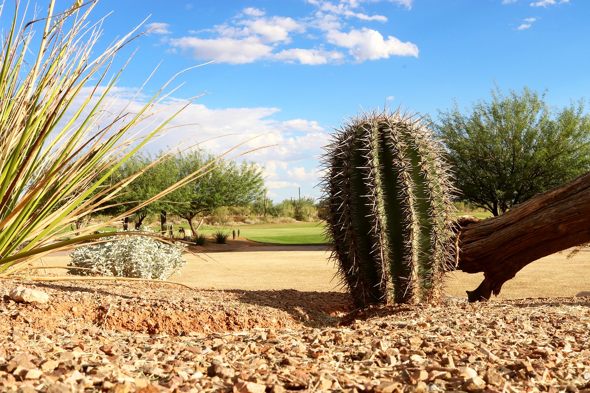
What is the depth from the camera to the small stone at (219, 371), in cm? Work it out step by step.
Edge pixels: (207, 369), (234, 371)
Real span parallel to the image plane ≈ 11.9 cm
Apparent span = √((234 - 207)² + (371 - 369)²) = 27 px
Focal length ≈ 460 px
Distance = focal length · real span / apparent span = 460 · 11.9 / 27 = 202.7 cm
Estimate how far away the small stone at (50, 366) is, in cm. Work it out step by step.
Edge pixels: (39, 367), (58, 362)
Real span parallel to the image plane ≈ 8.5 cm
Apparent span = √((58 - 39)² + (367 - 362)²) = 20 px
Distance = focal length · real span / apparent span = 460 · 8.5 / 20 = 195.5 cm
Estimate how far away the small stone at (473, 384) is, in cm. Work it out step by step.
Edge pixels: (461, 389), (485, 382)
Real span parallel to the image plane ≈ 9.8 cm
Apparent span = √((485 - 461)² + (389 - 382)²) = 25 px
Distance = focal length · real span / apparent span = 460 · 9.8 / 25 = 180.3 cm
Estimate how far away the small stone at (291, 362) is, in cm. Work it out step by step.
Edge pixels: (281, 360), (300, 363)
Real span parallel to the image plane ≈ 8.8 cm
Apparent span = √((300 - 281)² + (363 - 360)²) = 19 px
Distance = focal length · real span / apparent span = 460 · 8.8 / 19 = 213.1 cm
